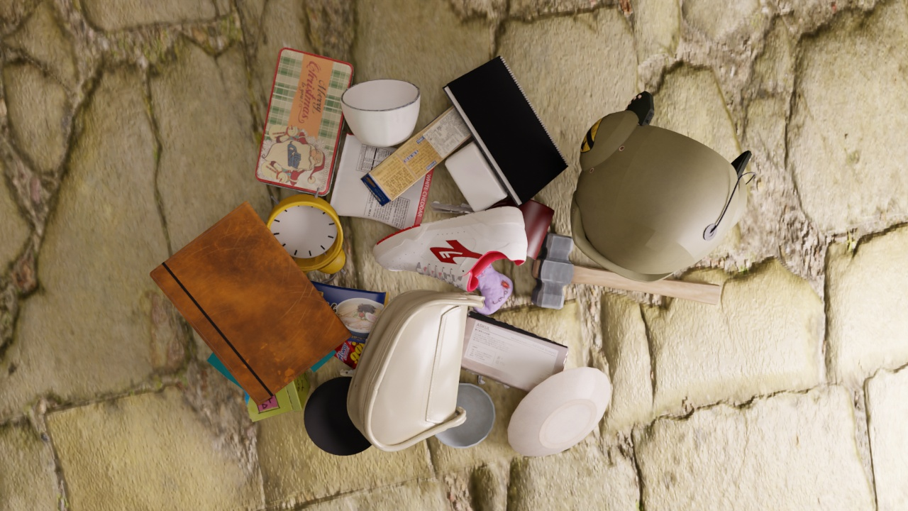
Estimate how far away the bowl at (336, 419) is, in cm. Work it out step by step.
Edges: (326, 381), (348, 455)
Real size ≈ 12.2 cm
Size in the image = sqrt((348 - 326)^2 + (455 - 381)^2) = 77 px
Focal length ≈ 650 px
Distance from the camera = focal length * real size / size in the image = 650 * 12.2 / 77 = 103.0 cm
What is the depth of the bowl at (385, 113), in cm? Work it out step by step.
Edges: (341, 107), (419, 107)
Real size ≈ 11.6 cm
Size in the image = 419 - 341 = 78 px
Distance from the camera = focal length * real size / size in the image = 650 * 11.6 / 78 = 96.7 cm
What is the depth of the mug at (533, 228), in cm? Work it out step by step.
Edges: (499, 201), (538, 256)
Real size ≈ 10.6 cm
Size in the image = sqrt((538 - 499)^2 + (256 - 201)^2) = 67 px
Distance from the camera = focal length * real size / size in the image = 650 * 10.6 / 67 = 102.8 cm
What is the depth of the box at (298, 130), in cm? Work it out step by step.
Edges: (317, 55), (291, 189)
Real size ≈ 20.6 cm
Size in the image = sqrt((317 - 291)^2 + (189 - 55)^2) = 136 px
Distance from the camera = focal length * real size / size in the image = 650 * 20.6 / 136 = 98.5 cm
